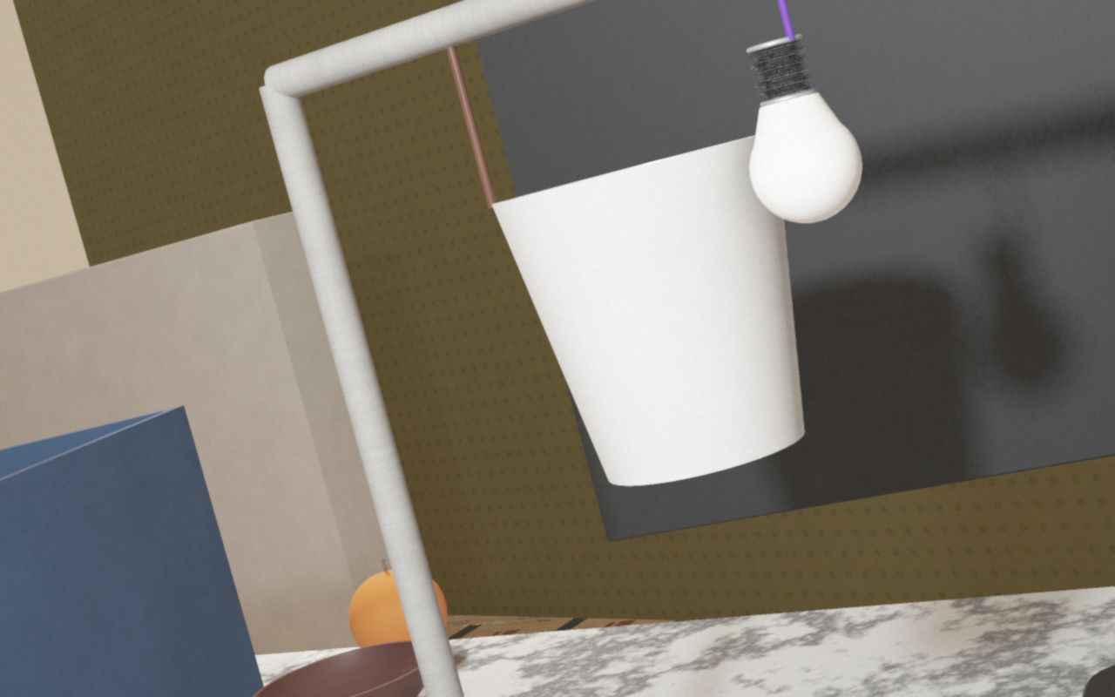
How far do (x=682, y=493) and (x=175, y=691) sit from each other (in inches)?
17.10

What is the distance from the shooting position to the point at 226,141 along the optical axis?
5.088 meters

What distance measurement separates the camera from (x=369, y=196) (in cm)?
466.0

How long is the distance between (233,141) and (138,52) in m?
0.515

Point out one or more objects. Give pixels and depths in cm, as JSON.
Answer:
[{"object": "bulb", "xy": [799, 141], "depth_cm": 48.7}]

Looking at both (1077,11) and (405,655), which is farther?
(405,655)

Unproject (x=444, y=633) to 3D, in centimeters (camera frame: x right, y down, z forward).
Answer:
(-3.8, 9.7, 59.9)

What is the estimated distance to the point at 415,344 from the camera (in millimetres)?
4681

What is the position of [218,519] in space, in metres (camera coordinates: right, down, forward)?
(-0.597, 0.301, 3.108)

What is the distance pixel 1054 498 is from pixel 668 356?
2.983 meters

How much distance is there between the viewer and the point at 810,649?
103.4cm

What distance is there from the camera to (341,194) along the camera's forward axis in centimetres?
475.1

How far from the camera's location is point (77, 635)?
40.12 inches

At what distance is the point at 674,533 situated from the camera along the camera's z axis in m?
4.135

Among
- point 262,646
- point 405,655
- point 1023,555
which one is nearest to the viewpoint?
point 405,655

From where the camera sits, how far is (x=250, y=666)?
3.938 feet

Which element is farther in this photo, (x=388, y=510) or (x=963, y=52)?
(x=963, y=52)

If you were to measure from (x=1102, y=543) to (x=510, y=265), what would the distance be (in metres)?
1.627
